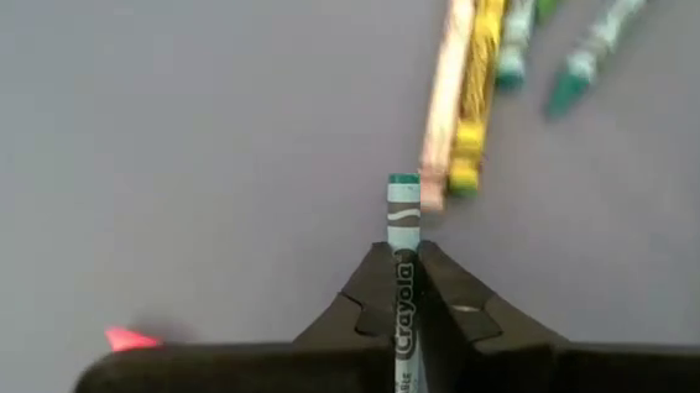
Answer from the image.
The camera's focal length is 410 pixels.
Give the end-effector-frame move to the teal crayon near (405, 210), all three parts. 0.2cm to the left; 1.5cm up; 0.0cm forward
